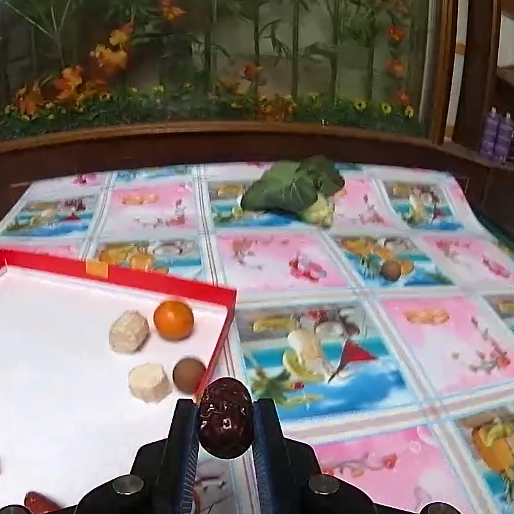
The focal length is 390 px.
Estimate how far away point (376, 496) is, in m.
0.22
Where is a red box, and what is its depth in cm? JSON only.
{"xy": [119, 272], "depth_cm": 38.4}
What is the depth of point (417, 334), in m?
0.36
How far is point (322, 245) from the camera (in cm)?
50.1
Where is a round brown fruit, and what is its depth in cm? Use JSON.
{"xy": [189, 375], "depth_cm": 28.5}
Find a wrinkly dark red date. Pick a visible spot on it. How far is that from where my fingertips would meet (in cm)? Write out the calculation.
Where the fingertips would meet: pixel (222, 418), depth ≈ 13.1 cm
Wrinkly dark red date: pixel (224, 417), depth ≈ 11.1 cm
Forward = object depth - fingertip depth = 11.1 - 13.1 = -2.0 cm
Right of the fingertips ≈ 0.1 cm
Down from the fingertips ≈ -0.5 cm
Straight-line distance = sqrt(forward^2 + right^2 + down^2) = sqrt((-2.0)^2 + 0.1^2 + (-0.5)^2) = 2.1 cm
